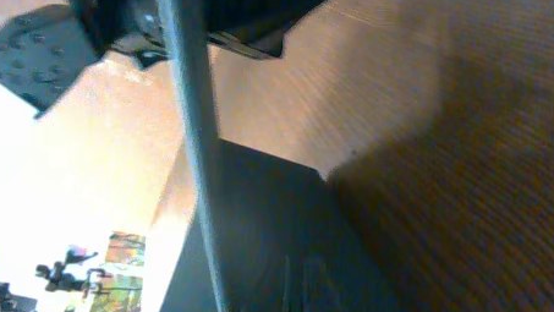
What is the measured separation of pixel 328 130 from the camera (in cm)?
31.5

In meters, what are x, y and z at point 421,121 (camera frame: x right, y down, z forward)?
(0.081, -0.019, 0.219)

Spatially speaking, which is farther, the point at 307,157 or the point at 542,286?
the point at 307,157

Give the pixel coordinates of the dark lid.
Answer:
[257,222]

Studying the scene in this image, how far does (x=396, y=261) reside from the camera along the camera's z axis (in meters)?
0.209

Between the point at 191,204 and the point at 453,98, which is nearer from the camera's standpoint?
the point at 453,98

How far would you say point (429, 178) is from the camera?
203 mm

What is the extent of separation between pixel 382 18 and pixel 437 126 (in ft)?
0.383

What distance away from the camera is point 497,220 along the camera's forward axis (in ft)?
0.532

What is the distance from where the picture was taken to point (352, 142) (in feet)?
0.912

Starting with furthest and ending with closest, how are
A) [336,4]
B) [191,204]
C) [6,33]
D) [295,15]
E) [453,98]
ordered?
[191,204]
[336,4]
[6,33]
[295,15]
[453,98]

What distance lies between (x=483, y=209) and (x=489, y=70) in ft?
0.221

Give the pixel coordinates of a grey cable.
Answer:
(190,120)

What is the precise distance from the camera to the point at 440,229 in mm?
188

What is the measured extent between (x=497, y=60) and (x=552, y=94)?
0.117ft

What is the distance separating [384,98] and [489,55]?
7.9 centimetres

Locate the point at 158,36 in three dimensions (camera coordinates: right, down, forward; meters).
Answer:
(-0.085, -0.086, 0.284)

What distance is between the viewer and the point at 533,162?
0.154 metres

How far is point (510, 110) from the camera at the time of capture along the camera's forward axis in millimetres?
169
